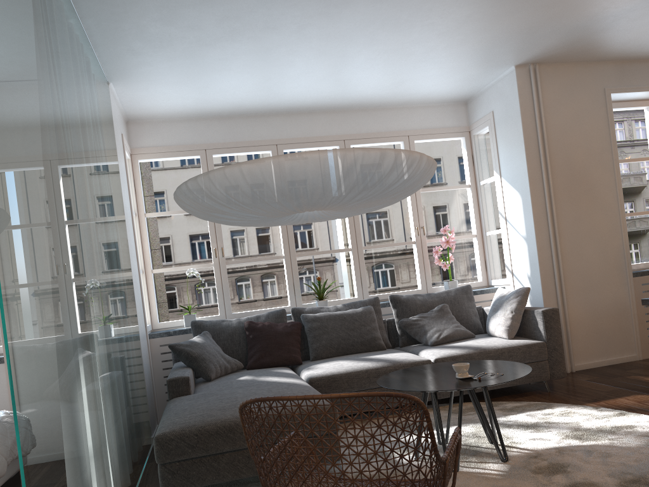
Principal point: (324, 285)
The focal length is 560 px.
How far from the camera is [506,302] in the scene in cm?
466

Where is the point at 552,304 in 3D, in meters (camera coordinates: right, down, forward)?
(2.05, 0.17, 5.04)

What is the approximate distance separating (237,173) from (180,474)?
154cm

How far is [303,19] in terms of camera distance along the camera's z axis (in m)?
3.67

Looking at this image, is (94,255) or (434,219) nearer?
(94,255)

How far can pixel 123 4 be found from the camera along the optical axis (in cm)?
322

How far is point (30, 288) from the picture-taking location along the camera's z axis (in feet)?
5.75

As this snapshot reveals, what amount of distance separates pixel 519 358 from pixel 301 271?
181 ft

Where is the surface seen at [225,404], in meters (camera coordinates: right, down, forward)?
(-0.57, 0.68, 3.22)

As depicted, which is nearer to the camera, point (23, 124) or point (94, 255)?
point (23, 124)

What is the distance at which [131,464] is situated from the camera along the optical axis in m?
3.22

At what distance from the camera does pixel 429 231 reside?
54.4 m

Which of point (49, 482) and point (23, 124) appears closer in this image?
point (49, 482)

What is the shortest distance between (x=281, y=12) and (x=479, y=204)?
3.18m

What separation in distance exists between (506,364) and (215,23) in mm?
2767

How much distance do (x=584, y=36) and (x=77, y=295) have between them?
14.2 ft

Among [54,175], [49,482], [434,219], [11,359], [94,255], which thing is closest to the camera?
[11,359]

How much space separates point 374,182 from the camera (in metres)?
2.67

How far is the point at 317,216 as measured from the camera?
3332 mm

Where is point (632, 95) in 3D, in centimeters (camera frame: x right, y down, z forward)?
(295, -182, 536)

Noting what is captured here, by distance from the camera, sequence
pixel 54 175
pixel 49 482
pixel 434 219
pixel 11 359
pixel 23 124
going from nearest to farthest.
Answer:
pixel 11 359
pixel 49 482
pixel 23 124
pixel 54 175
pixel 434 219

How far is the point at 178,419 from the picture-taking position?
119 inches

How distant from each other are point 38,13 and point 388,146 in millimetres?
55129
